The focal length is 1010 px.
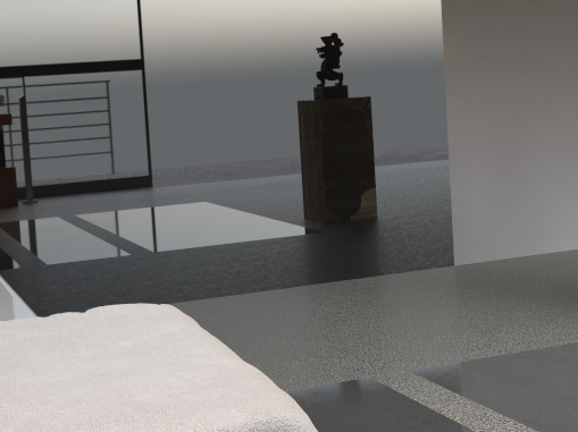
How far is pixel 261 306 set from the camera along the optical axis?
3.71m

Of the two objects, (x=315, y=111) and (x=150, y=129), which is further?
(x=315, y=111)

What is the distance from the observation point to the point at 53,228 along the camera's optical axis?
11.8 ft

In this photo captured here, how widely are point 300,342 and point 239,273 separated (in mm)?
800

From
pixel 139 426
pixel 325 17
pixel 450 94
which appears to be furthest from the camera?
pixel 450 94

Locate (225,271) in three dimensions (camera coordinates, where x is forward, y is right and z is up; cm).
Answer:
(390, -25, -21)

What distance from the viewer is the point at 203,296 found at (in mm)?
3872

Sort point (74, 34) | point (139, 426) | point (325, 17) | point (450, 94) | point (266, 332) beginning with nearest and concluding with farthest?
1. point (139, 426)
2. point (266, 332)
3. point (74, 34)
4. point (325, 17)
5. point (450, 94)

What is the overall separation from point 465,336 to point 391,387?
0.56 metres

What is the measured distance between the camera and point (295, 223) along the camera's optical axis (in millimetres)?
4000

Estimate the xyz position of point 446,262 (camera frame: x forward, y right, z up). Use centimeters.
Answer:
(430, 65, -19)

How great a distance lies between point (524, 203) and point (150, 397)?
399cm

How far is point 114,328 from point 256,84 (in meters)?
3.17

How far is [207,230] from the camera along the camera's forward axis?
3.85 metres

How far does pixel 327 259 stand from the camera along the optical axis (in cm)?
407

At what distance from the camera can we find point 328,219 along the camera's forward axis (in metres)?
4.06

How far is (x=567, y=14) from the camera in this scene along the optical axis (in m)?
4.43

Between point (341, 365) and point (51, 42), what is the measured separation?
61.9 inches

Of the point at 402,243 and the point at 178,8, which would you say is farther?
the point at 402,243

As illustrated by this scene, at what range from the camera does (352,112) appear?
4057mm

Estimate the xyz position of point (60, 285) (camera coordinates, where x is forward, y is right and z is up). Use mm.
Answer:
(3637, -832, -255)

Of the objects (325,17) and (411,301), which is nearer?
(411,301)

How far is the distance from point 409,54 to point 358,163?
496 mm
